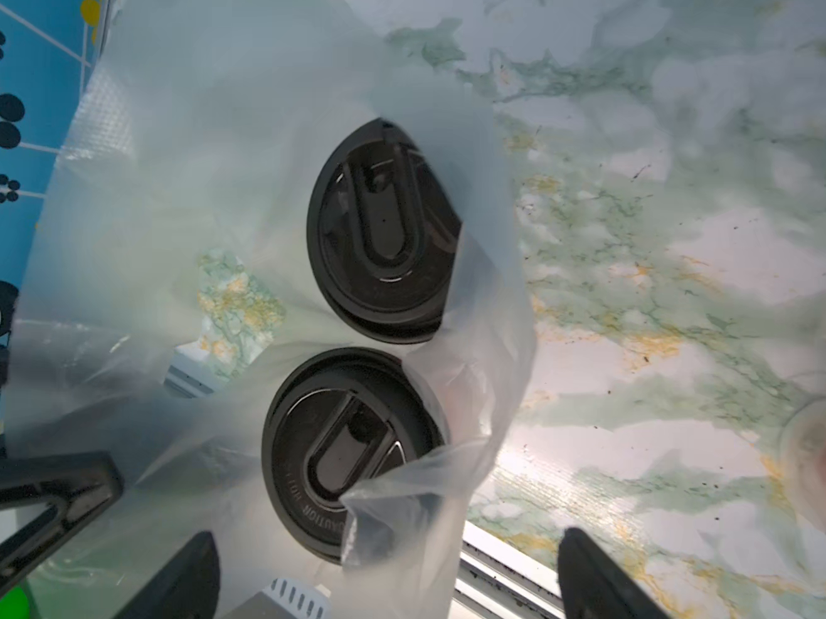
Q: How much approach distance remains between the fingertips and the black lid at (387, 300)? Answer in centimetres.
A: 8.4
Q: What horizontal-and-vertical displacement aligns the gripper with the black lid at (387, 300)? Answer in centimetres.
A: 0.4 right, then 2.0 up
